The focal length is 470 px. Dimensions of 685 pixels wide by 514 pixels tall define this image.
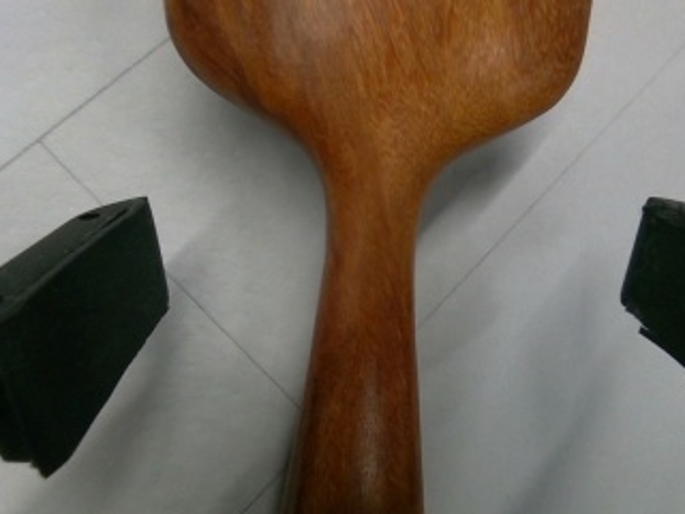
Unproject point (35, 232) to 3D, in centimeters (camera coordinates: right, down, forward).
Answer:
(-6.9, -0.6, 10.7)

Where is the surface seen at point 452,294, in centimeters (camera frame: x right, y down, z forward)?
(2.7, 0.9, 11.4)

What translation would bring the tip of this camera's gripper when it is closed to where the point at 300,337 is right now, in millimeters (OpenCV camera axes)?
(-19, 23, 2)

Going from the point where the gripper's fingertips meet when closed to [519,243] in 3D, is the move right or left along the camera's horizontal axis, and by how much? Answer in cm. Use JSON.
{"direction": "right", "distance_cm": 3.6}

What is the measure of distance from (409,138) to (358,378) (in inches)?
1.47

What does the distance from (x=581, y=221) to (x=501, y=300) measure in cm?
3.1

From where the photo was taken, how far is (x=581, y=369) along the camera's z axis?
4.54 inches

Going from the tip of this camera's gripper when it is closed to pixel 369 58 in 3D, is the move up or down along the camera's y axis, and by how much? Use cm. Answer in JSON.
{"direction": "up", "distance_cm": 2.4}

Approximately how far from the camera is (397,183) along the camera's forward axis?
70 millimetres

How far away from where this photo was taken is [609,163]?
0.400ft

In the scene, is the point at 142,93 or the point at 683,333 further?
the point at 142,93

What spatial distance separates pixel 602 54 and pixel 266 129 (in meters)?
0.095

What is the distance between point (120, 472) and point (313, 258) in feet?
0.207

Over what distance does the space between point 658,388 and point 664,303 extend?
5.7 centimetres

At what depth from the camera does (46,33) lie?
0.112 m

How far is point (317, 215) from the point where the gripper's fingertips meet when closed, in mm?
18

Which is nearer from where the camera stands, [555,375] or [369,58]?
[369,58]

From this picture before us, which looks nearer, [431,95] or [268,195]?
[431,95]

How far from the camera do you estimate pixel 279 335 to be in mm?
109

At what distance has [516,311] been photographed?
0.115 meters

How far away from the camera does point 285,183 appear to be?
4.47 inches

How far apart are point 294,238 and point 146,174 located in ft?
0.123

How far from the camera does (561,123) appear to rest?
122mm

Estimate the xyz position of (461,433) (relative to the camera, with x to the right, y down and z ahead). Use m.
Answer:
(0.029, 0.043, 0.111)

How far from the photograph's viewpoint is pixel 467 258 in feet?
0.379
